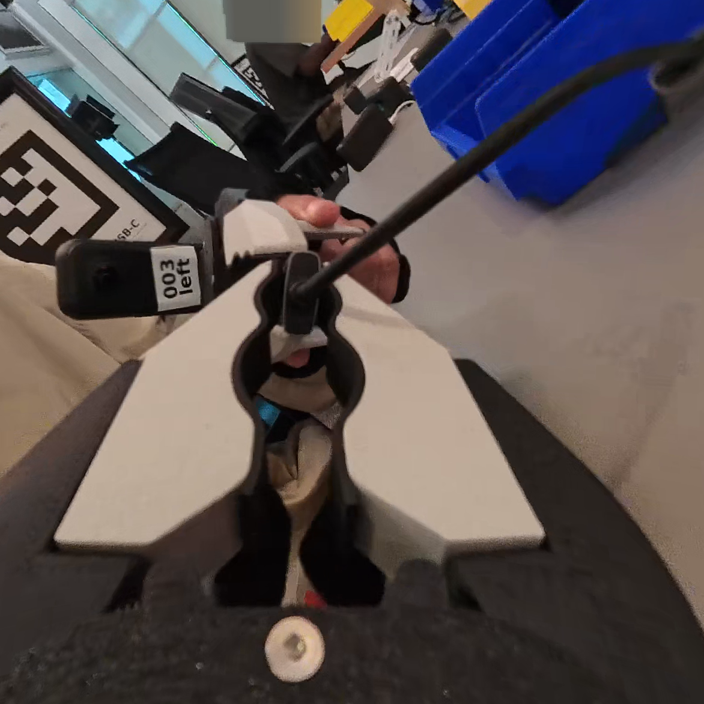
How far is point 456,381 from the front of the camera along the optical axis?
0.306 ft

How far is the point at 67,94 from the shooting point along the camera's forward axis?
430.0 centimetres

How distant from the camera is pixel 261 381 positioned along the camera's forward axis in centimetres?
10.8

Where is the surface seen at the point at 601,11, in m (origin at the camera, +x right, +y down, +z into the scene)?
(0.142, -0.199, 0.282)

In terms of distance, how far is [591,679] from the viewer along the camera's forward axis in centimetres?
5.3

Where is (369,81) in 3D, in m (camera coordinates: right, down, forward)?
(0.047, -0.860, 1.479)

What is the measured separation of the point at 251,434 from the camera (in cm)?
7.9

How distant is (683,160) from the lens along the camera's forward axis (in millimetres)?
300

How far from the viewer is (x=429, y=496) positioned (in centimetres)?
7.3

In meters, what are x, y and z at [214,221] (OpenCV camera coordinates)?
(-0.077, -0.073, 0.255)

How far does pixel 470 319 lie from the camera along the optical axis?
348 mm

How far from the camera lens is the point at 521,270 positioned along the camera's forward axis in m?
0.34
